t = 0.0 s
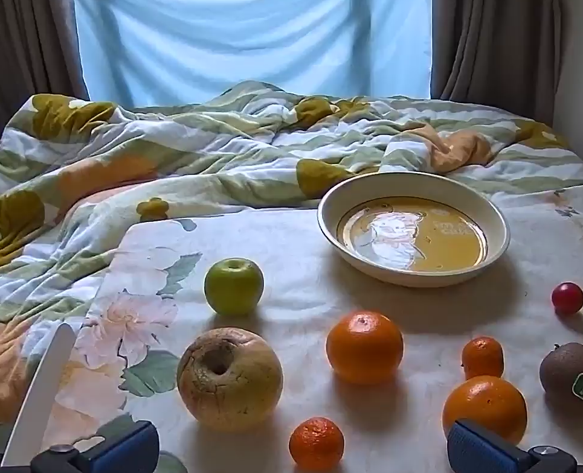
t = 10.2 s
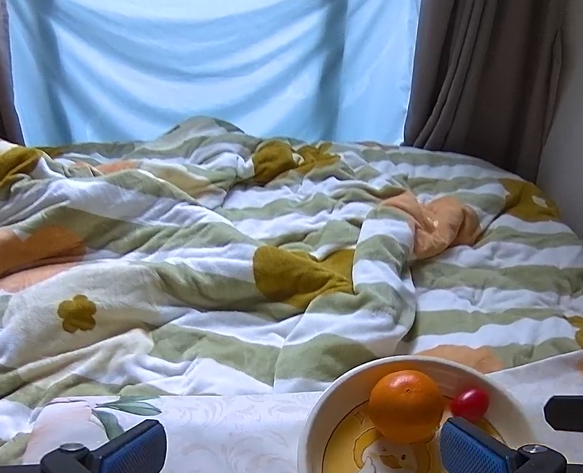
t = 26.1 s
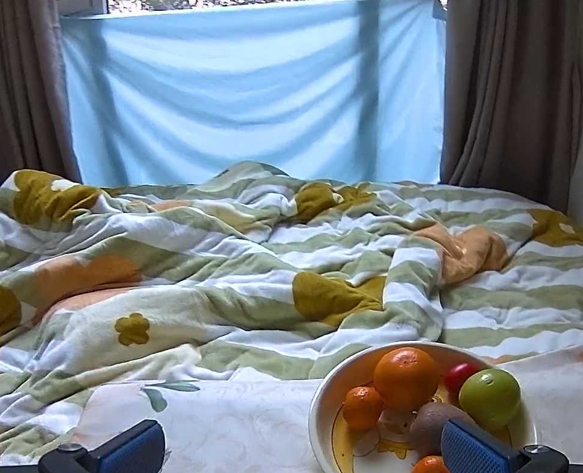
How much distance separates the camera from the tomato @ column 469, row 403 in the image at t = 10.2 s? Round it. Its depth is about 33 centimeters.
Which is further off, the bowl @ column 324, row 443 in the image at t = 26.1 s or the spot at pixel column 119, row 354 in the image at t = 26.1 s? The spot at pixel column 119, row 354 in the image at t = 26.1 s lies farther out.
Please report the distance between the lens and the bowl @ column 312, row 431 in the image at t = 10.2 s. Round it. I'd say 30 centimeters.
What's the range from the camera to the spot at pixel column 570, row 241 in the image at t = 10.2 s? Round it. That's 90 centimeters.
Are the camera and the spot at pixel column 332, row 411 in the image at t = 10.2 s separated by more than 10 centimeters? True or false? true
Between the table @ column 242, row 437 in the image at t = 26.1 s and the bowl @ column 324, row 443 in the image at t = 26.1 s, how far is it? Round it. Around 8 centimeters, point to point.
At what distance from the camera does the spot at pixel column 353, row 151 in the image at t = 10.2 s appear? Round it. About 122 centimeters from the camera.
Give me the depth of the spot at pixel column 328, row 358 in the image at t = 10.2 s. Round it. It's about 56 centimeters away.
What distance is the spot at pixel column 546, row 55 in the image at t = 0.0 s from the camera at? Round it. I'd say 130 centimeters.
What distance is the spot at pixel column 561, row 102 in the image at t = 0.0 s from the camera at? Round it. That's 132 centimeters.
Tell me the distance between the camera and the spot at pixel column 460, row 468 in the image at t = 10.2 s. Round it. About 11 centimeters.
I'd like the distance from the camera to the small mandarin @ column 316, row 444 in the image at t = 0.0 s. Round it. It's roughly 26 centimeters from the lens.
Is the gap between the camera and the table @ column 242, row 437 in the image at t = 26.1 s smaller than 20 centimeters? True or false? false
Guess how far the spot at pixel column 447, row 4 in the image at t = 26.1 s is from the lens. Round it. Close to 121 centimeters.
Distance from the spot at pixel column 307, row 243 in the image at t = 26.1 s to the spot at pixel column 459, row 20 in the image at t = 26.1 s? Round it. approx 85 centimeters
